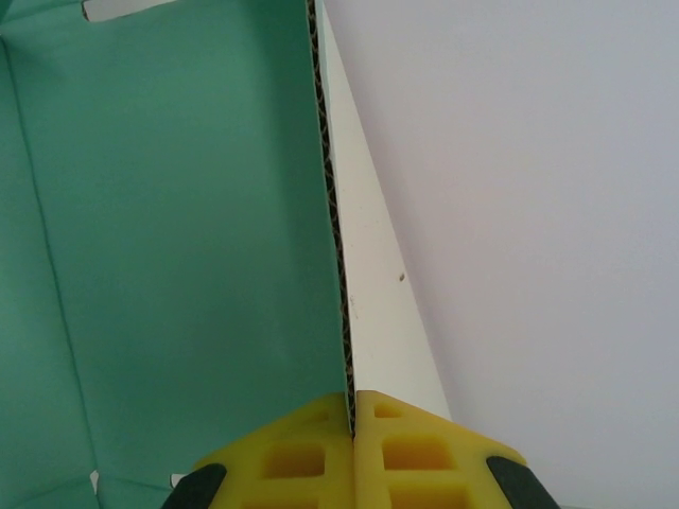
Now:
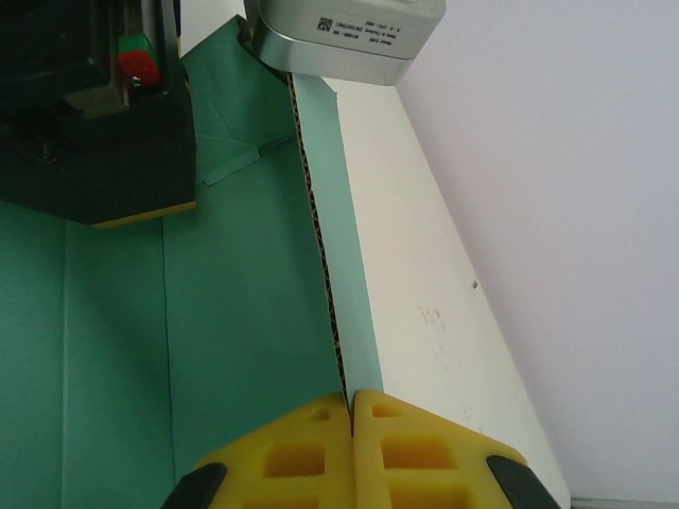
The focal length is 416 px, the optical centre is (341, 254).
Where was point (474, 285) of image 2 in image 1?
[401, 278]
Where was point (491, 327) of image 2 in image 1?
[413, 322]
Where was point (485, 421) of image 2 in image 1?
hidden
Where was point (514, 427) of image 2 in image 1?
hidden
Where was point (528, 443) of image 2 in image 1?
hidden
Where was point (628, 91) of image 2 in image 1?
[569, 95]
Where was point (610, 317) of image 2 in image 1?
[527, 324]
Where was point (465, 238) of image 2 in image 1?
[396, 227]
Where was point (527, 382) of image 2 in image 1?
[443, 381]
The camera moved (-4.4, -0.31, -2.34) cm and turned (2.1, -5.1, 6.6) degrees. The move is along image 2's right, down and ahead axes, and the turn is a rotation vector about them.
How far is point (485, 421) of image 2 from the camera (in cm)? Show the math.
Same point in image 1: hidden, so can't triangulate
Depth ≈ 40.9 cm
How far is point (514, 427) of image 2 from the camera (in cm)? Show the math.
Same point in image 1: hidden, so can't triangulate
Depth ≈ 46.2 cm
